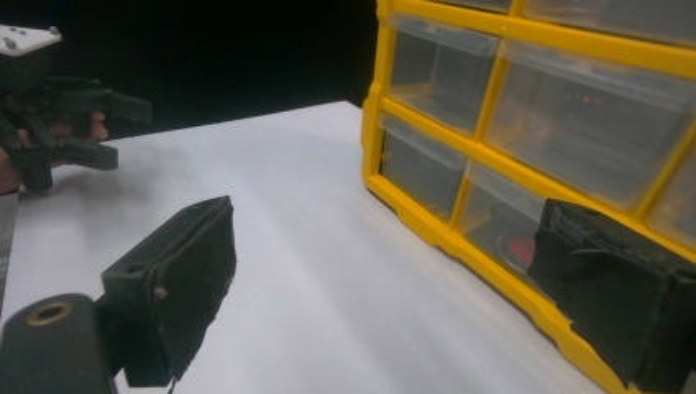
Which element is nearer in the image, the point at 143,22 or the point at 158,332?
the point at 158,332

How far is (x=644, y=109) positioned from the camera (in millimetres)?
199

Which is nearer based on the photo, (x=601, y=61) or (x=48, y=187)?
(x=601, y=61)

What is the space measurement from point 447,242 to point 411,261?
0.130ft

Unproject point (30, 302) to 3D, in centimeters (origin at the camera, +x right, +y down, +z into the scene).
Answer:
(-25.8, 8.7, 28.8)

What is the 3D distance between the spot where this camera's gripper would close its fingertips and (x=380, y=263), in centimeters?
24.0

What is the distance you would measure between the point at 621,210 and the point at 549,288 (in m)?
0.184

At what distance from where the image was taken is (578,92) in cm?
22.5

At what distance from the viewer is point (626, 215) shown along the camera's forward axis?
0.220 meters

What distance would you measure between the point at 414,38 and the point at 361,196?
0.614 ft

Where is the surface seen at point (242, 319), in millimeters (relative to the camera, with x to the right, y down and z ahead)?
(-84, 99, 285)

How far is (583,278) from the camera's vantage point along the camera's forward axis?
3.02 inches

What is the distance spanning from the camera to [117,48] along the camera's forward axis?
478 mm

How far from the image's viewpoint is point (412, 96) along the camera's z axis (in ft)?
1.136

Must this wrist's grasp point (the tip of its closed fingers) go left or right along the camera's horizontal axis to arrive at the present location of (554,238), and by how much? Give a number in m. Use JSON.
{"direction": "right", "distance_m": 0.041}

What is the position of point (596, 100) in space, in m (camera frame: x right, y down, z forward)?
(0.153, -0.059, 0.217)

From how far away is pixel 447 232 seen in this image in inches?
13.75

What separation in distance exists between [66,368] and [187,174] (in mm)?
444

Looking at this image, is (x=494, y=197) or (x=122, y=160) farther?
(x=122, y=160)

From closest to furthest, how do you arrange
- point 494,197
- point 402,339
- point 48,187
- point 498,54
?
point 498,54
point 402,339
point 494,197
point 48,187

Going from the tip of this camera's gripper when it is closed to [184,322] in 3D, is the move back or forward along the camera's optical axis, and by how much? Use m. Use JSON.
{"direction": "back", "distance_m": 0.043}

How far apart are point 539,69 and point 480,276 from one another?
0.618 ft

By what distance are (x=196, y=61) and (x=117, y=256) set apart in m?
0.327

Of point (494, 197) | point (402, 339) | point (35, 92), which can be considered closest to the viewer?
point (402, 339)

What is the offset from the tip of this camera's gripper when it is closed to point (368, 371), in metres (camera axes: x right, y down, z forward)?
(0.006, 0.119, 0.142)

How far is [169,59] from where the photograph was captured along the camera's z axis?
51.4 centimetres

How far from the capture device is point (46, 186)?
0.391 m
